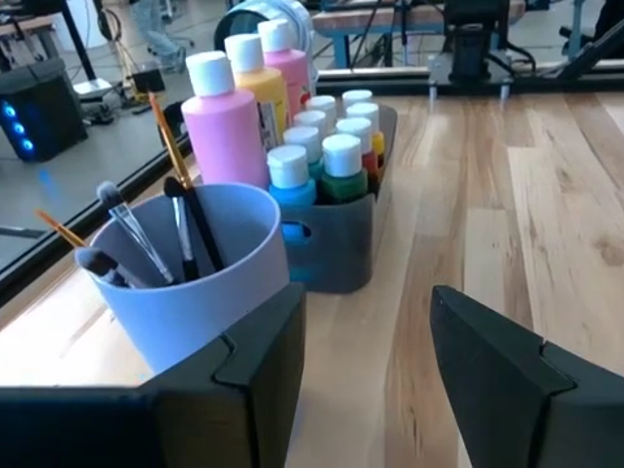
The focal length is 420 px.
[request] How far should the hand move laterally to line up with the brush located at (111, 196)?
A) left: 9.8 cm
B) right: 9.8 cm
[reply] A
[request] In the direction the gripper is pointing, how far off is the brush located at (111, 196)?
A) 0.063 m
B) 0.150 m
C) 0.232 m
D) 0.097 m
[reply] A
